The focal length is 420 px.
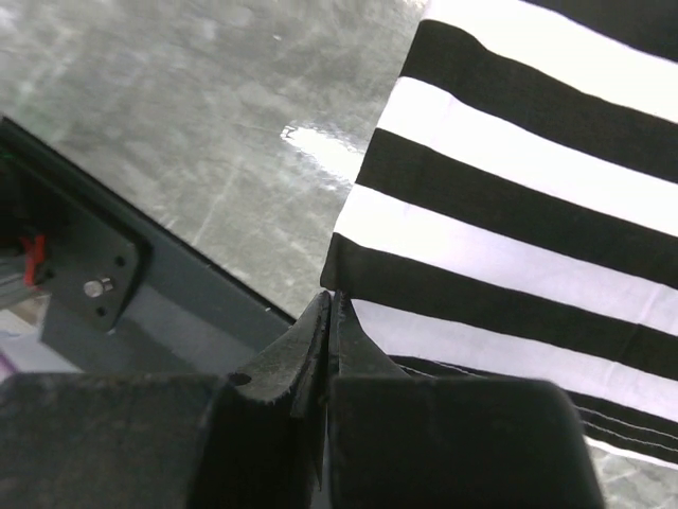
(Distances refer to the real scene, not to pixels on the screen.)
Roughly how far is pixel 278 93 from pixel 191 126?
0.051 m

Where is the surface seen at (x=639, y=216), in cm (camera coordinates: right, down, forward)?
(11.9, -1.4, 16.8)

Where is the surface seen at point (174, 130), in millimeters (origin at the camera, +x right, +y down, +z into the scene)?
(-89, -63, 214)

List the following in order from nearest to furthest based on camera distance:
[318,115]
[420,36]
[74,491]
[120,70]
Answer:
[74,491], [420,36], [318,115], [120,70]

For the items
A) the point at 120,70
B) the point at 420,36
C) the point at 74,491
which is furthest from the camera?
the point at 120,70

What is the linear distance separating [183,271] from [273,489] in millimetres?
199

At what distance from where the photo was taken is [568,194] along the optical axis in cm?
17.2

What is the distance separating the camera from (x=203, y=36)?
195 millimetres

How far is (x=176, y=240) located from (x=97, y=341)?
97 mm

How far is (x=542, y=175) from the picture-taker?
0.564ft

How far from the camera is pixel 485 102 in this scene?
0.562ft

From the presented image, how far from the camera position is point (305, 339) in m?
0.099

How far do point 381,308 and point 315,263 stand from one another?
0.136 ft

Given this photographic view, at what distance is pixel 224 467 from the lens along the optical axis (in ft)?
0.119

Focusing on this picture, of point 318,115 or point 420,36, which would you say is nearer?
point 420,36

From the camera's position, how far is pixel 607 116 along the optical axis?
0.162 meters

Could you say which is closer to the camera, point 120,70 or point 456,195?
point 456,195

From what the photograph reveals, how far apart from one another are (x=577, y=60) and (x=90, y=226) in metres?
0.253

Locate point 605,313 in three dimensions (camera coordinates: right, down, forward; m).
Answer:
(0.114, 0.027, 0.182)

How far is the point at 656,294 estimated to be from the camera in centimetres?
17.6

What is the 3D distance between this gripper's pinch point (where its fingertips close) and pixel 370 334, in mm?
62

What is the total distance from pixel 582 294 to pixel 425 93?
0.111m

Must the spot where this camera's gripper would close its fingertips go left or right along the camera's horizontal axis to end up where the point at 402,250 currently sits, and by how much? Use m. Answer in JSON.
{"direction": "right", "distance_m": 0.031}

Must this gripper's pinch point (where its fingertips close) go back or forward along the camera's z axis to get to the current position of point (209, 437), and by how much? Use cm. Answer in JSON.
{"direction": "back", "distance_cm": 11.7}

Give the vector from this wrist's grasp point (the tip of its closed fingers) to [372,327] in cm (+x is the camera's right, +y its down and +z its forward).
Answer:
(1.8, 1.8, 5.5)

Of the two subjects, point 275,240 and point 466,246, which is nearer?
point 466,246

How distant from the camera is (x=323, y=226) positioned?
0.208 metres
